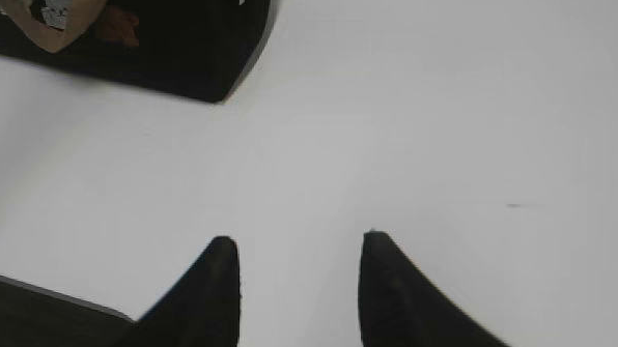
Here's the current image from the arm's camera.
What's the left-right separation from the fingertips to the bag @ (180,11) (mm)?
85 mm left.
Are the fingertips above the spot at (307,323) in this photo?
Yes.
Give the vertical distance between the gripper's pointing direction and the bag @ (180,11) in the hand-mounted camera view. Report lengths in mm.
22 mm up.
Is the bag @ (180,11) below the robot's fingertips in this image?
No.
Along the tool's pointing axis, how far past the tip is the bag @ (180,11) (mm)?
Roughly 298 mm.
